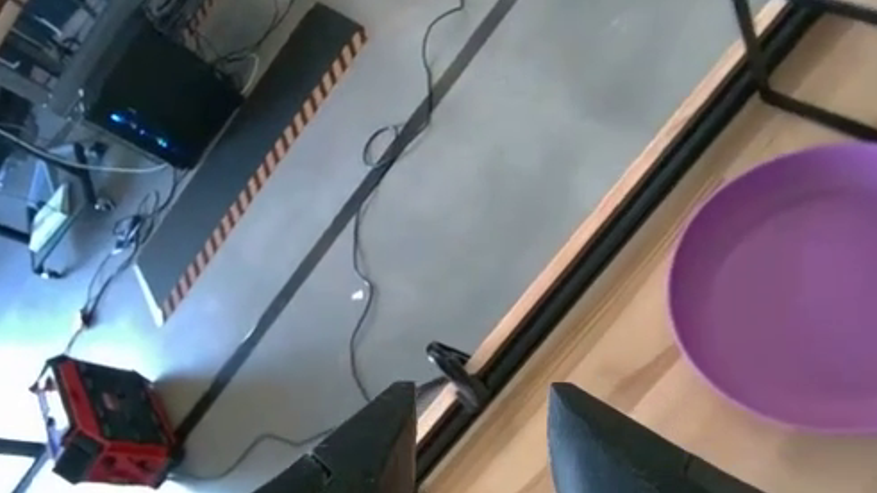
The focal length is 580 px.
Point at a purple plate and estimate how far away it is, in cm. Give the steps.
Location: (838, 265)
Endpoints: (836, 145), (836, 431)
Span in pixels = 431 − 145 = 286 px
Physical span ≈ 19.3 cm
Distance = focal length × physical span ÷ span in pixels = 580 × 19.3 ÷ 286 = 39.1 cm
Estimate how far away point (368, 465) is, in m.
0.071
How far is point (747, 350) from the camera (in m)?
0.408
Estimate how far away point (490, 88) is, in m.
1.835
